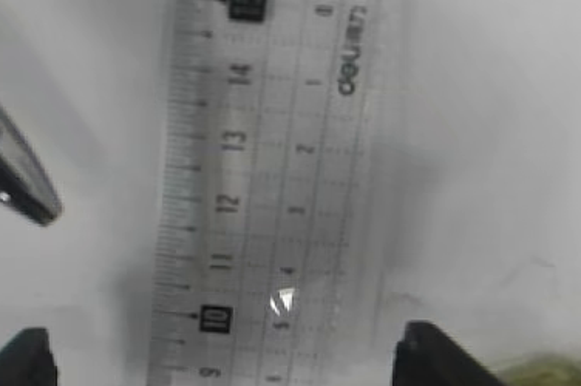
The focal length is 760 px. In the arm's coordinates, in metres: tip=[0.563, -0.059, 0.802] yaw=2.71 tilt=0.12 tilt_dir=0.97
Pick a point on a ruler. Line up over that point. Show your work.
Ruler: at (265, 266)
Where the gripper would land: (221, 319)
Error right in the image ≈ 0.007 m
Error up in the image ≈ 0.010 m
Image right, in the arm's axes = (cos(yaw), sin(yaw)) = (cos(2.71), sin(2.71)) = (-0.908, 0.418)
Image up, in the arm's axes = (-sin(yaw), cos(yaw)) = (-0.418, -0.908)
Move = error right × image right + error up × image up = 0.007 × (-0.908, 0.418) + 0.010 × (-0.418, -0.908) = (-0.011, -0.006) m
Goal = tip + move = (0.563, -0.059) + (-0.011, -0.006) = (0.552, -0.065) m
Distance to move = √((-0.011)² + (-0.006)²) = 0.013 m
Lined up already (within 0.02 m)? 0.013 < 0.02, so yes
